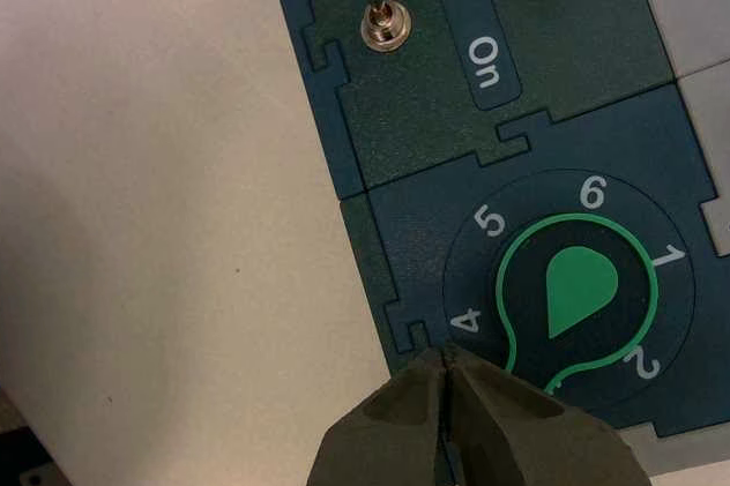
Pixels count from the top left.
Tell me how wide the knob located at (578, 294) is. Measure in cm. 4.1 centimetres.
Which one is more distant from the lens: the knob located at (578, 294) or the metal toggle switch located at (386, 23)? The metal toggle switch.
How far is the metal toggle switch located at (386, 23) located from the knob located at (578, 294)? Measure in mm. 104 millimetres.
